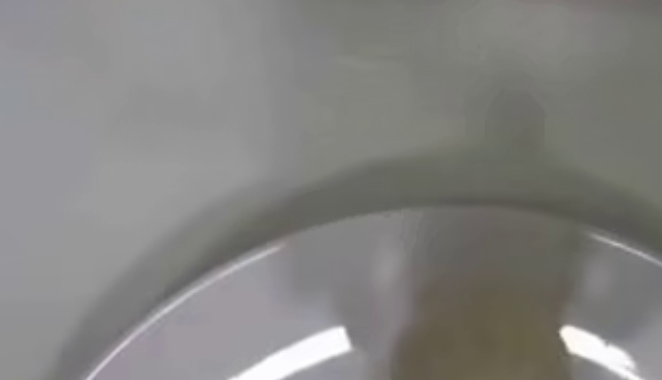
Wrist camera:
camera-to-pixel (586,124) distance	24.7 cm
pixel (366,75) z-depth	25.7 cm
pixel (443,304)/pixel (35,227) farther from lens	pixel (35,227)
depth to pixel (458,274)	22.5 cm
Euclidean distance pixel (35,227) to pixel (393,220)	12.9 cm
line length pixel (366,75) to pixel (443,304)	8.7 cm
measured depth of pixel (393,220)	22.1 cm
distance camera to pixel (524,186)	24.7 cm
